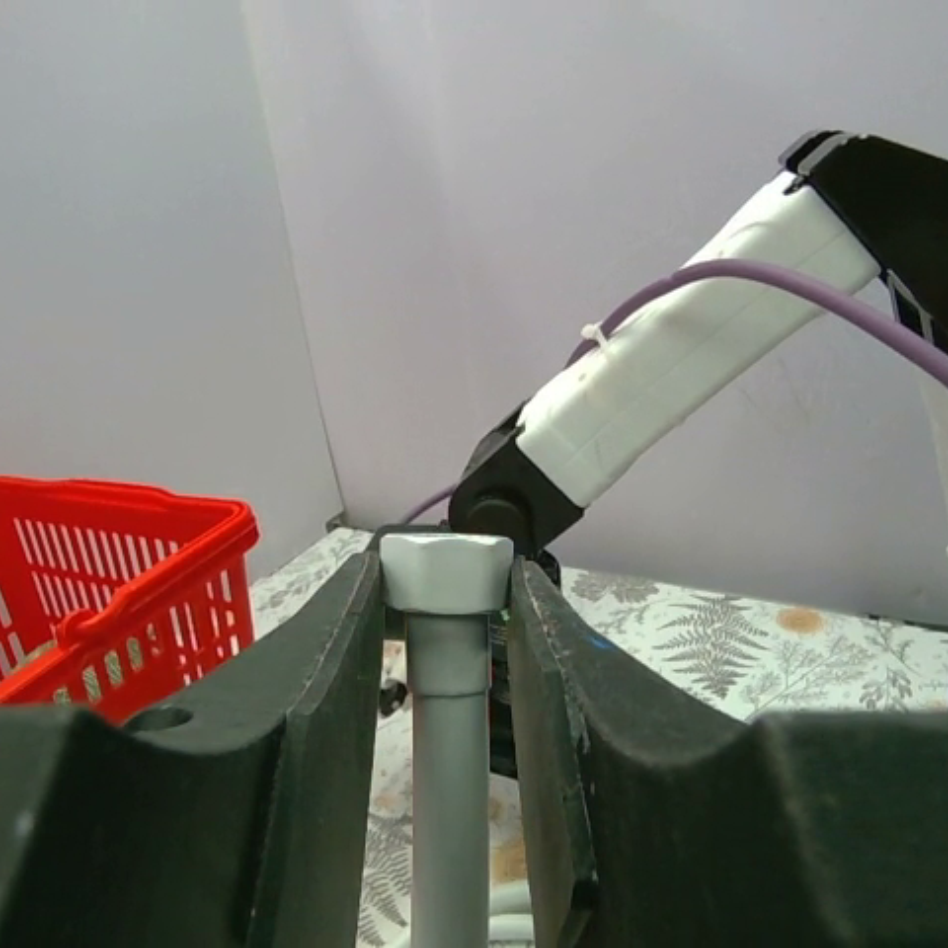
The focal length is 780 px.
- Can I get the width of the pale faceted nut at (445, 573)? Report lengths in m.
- Close to 0.014m.
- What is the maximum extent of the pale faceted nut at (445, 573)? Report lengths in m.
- 0.021m or so.
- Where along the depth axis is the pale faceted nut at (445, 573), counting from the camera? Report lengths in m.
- Approximately 0.132m.
